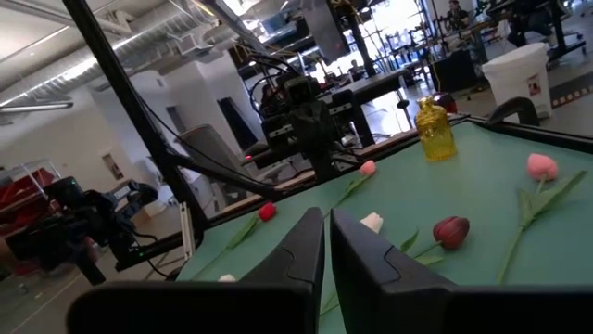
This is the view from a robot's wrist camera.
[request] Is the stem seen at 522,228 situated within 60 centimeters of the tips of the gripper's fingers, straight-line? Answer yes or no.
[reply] Yes
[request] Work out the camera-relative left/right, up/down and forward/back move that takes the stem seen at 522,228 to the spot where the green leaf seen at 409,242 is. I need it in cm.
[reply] 11.5 centimeters to the left; 2.6 centimeters down; 4.4 centimeters forward
